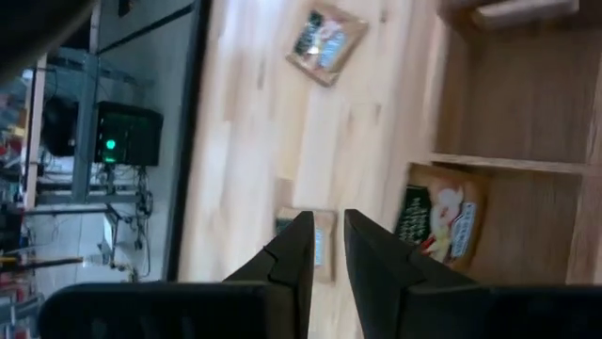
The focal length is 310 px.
the wooden tray at pixel 527,122 gripper-relative location:
11.7 centimeters to the right, then 2.3 centimeters up, then 7.4 centimeters forward.
lateral move to align with the beige tea sachet at pixel 438,218:
6.2 centimeters to the right.
estimated depth of the beige tea sachet at pixel 438,218:
16.0 centimeters.
